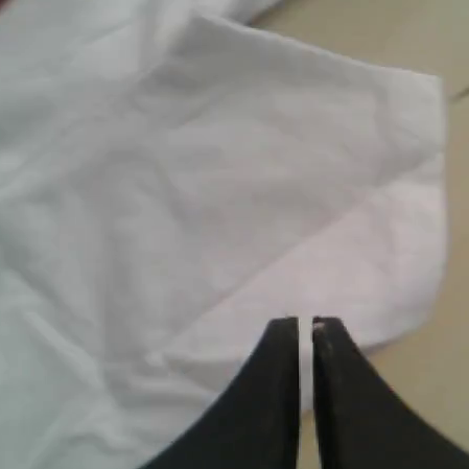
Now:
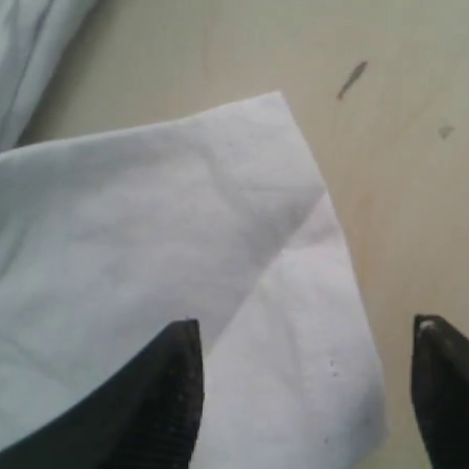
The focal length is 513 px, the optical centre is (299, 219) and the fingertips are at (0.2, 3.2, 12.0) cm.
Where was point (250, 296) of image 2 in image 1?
[360, 205]
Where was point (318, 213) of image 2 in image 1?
[431, 164]
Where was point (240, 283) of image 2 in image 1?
[360, 192]
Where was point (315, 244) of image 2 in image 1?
[422, 184]
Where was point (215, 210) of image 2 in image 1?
[368, 134]
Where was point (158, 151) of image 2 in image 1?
[349, 79]
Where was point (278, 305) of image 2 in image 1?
[383, 214]
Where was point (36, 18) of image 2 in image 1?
out of view
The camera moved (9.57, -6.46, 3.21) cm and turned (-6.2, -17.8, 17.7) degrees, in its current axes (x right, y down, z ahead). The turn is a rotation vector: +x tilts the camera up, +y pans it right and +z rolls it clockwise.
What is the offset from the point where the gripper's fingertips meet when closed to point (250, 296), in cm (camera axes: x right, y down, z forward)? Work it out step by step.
Match in image 1: (360, 205)
Lens distortion: small
Without the rotation = (360, 205) rotated by (6.2, 17.8, -17.7) degrees = (515, 100)
Parallax in x = 515 − 250 = 265 px
Pixels from centre = 515 − 299 = 216 px
Depth = (focal length × move right − pixels from centre × move ahead) ÷ parallax = (513 × 9.57 − 216 × 3.21) ÷ 265 = (4909.41 − 693.36) ÷ 265 = 4216.05 ÷ 265 = 15.9 cm
Right of the camera = (x − centre x) × depth ÷ focal length = (250 − 299) × 15.9 ÷ 513 = -1.5 cm
Down from the camera = (y − centre y) × depth ÷ focal length = (296 − 219) × 15.9 ÷ 513 = 2.4 cm
Offset = (right, down, depth) − fingertips = (-1.5, 2.4, 15.9) − (0.2, 3.2, 12.0) = (-1.7, -0.8, 3.9) cm
Would closing now pinch that exact spot? no
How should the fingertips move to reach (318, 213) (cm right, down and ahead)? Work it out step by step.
Match in image 1: (431, 164)
Lens distortion: small
Without the rotation = (431, 164) rotated by (6.2, 17.8, -17.7) degrees = (587, 24)
Parallax in x = 587 − 318 = 269 px
Pixels from centre = 587 − 299 = 288 px
Depth = (focal length × move right − pixels from centre × move ahead) ÷ parallax = (513 × 9.57 − 288 × 3.21) ÷ 269 = (4909.41 − 924.48) ÷ 269 = 3984.93 ÷ 269 = 14.8 cm
Right of the camera = (x − centre x) × depth ÷ focal length = (318 − 299) × 14.8 ÷ 513 = 0.5 cm
Down from the camera = (y − centre y) × depth ÷ focal length = (213 − 219) × 14.8 ÷ 513 = -0.2 cm
Offset = (right, down, depth) − fingertips = (0.5, -0.2, 14.8) − (0.2, 3.2, 12.0) = (0.3, -3.4, 2.8) cm
Would closing now pinch that exact spot? no
